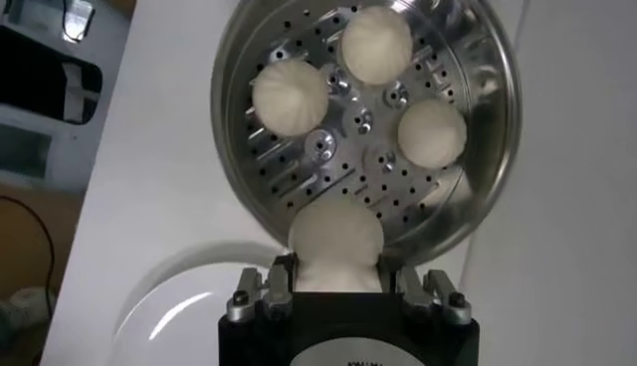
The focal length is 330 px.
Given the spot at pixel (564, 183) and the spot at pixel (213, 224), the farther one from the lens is the spot at pixel (564, 183).
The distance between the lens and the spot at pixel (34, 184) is 89.7 cm.
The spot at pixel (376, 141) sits 37.2 cm from the camera.
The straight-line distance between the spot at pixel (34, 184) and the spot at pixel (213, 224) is 76.0 cm.
